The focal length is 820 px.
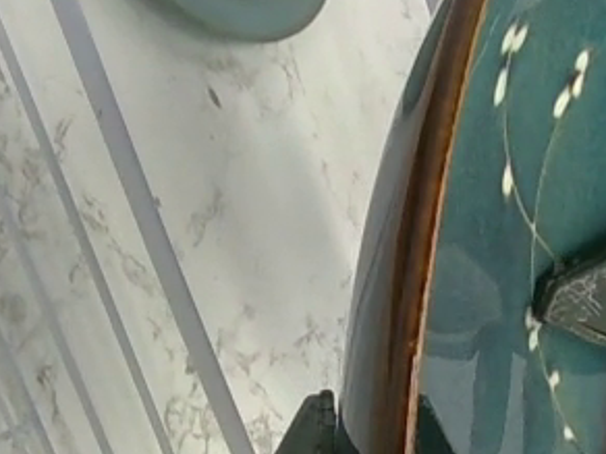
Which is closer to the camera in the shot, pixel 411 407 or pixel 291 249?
pixel 411 407

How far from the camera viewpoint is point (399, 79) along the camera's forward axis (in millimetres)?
619

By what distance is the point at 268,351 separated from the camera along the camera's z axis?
44.7 cm

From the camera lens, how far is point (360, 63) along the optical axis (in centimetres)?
58.4

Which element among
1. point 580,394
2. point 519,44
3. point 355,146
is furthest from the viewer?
point 355,146

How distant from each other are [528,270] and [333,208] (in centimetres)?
30.3

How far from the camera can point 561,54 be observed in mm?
202

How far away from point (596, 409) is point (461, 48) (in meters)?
0.18

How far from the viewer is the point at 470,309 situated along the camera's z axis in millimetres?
186

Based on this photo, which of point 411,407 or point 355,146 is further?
point 355,146

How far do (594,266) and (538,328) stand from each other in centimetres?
2.5

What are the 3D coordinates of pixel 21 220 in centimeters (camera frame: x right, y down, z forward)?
(-11.8, -0.2, 35.9)

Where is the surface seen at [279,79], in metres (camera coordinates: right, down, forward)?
(-0.013, -0.089, 0.513)

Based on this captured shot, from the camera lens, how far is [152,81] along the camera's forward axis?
1.424 ft

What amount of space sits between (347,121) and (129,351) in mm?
243

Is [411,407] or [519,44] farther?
[519,44]

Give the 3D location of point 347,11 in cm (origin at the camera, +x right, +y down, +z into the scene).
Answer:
(3.3, -15.0, 58.8)

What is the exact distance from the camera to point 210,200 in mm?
444

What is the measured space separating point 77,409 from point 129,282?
0.07 meters

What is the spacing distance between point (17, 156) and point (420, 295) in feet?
0.99

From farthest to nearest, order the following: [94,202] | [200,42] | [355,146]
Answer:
[355,146], [200,42], [94,202]

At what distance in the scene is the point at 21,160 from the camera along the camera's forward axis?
367 millimetres

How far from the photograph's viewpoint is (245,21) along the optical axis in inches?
18.77
